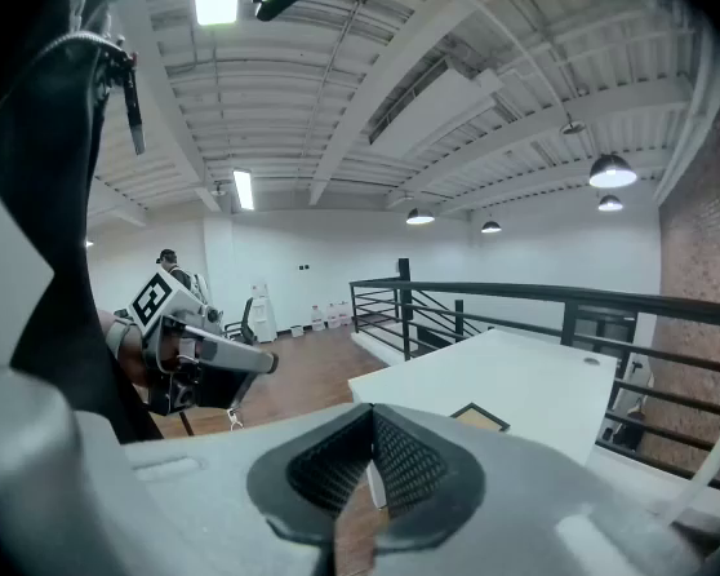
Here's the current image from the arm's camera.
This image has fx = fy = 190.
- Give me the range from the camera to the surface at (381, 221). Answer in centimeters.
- ~428.2 centimeters.
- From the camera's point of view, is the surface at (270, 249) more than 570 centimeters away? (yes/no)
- No.
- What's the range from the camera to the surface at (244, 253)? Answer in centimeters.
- ~345.2 centimeters.
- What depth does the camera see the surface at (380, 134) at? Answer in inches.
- ~76.0 inches.
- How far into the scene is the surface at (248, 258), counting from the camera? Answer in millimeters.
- ~3490 millimeters.
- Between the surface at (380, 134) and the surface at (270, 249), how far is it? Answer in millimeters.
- ~2746 millimeters.
